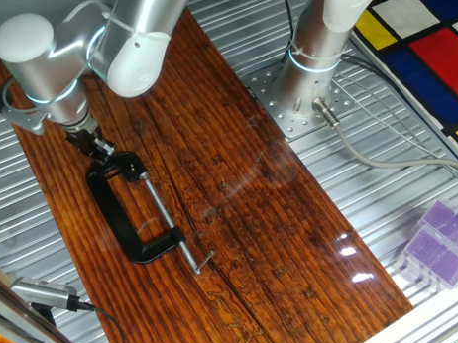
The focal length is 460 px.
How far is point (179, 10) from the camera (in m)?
0.694
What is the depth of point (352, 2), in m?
0.902
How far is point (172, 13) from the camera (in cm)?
68.8
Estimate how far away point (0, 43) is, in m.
0.680
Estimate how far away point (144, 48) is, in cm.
70.2
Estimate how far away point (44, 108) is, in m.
0.832
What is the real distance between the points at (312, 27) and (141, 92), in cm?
44.5
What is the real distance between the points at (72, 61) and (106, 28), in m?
0.079
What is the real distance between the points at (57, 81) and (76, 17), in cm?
11.1
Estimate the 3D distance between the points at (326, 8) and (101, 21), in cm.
45.4
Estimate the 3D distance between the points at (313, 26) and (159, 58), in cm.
41.7
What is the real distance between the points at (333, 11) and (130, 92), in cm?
45.7
